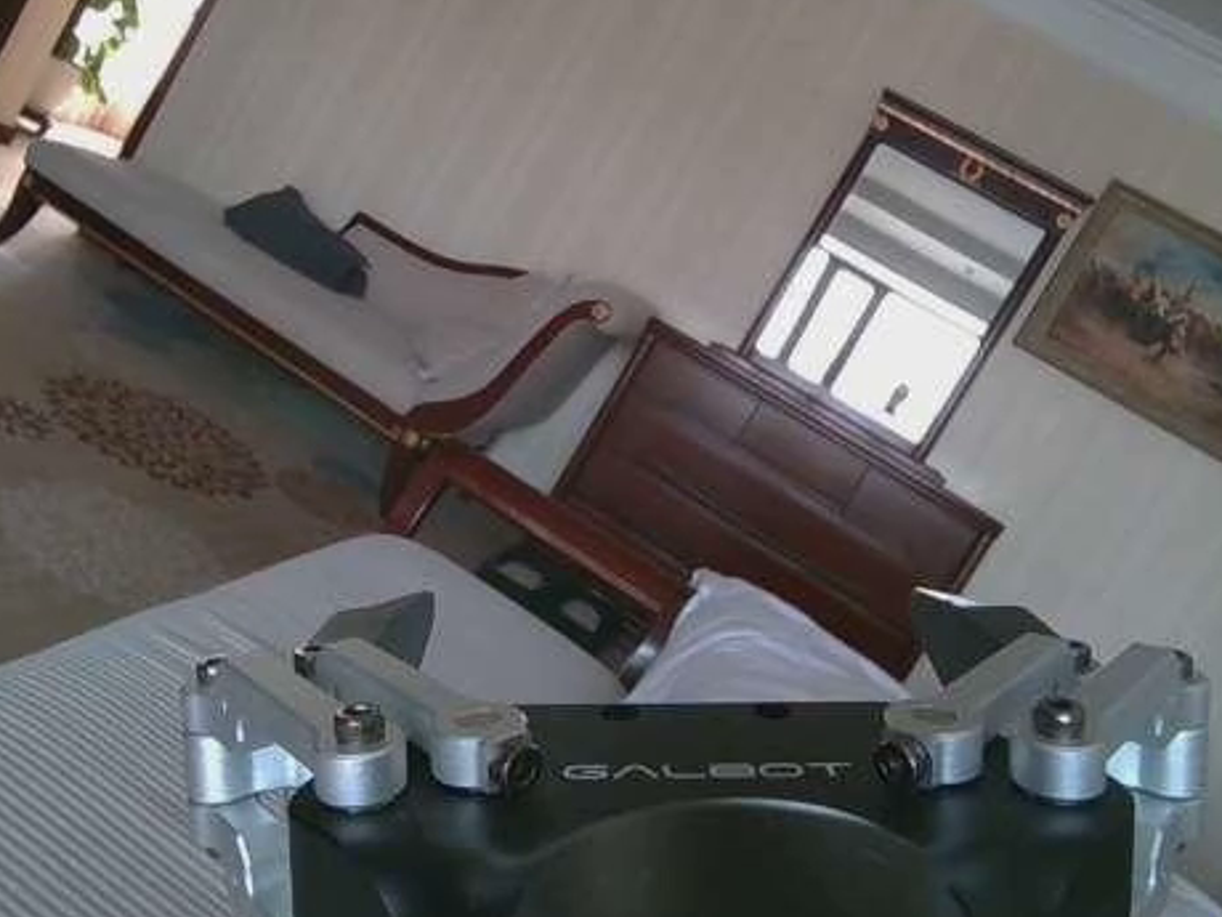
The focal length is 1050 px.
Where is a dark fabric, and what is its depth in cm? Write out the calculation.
Location: (274, 219)
Opposite edges: (247, 200), (365, 272)
Size in pixels = sqrt((365 - 247)^2 + (272 - 200)^2) = 138 px
True size ≈ 44.2 cm
Distance from the camera = focal length * true size / size in pixels = 1050 * 44.2 / 138 = 336.3 cm
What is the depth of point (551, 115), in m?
3.586
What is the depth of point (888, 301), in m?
3.348
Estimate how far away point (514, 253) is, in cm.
360.7
